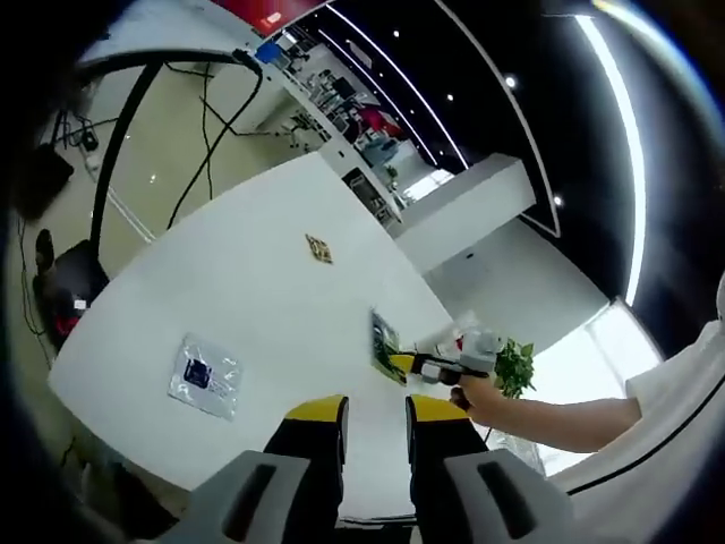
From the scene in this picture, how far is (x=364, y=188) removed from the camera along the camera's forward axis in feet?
10.704

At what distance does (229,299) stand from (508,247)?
3.889m

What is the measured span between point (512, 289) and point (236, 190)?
129.93 inches

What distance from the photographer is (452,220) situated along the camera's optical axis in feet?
9.055

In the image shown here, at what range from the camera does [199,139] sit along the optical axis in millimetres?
1246

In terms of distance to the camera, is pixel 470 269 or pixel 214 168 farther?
pixel 470 269

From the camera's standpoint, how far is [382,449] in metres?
0.281

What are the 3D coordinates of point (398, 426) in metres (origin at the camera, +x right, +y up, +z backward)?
(0.041, -0.231, -0.347)

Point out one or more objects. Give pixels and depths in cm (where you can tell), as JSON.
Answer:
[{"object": "packet", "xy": [382, 340], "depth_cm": 47.9}, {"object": "black cable", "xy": [204, 113]}, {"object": "white table", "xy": [261, 295], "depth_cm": 26.3}, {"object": "green plant", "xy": [517, 365], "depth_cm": 100.4}, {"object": "blue label", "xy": [206, 377], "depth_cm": 15.1}]

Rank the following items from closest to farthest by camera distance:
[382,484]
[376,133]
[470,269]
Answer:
[382,484], [470,269], [376,133]

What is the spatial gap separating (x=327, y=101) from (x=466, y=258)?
4.372 meters

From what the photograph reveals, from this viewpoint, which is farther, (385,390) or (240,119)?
(240,119)

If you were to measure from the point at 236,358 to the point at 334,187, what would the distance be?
0.774 metres

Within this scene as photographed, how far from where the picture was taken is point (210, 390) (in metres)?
0.148

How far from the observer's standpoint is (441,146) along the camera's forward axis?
5012 mm

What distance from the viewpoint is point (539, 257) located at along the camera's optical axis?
284.5cm

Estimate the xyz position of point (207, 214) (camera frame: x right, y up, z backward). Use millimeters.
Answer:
(-207, 90, -238)

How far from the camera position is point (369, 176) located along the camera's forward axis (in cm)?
246.7
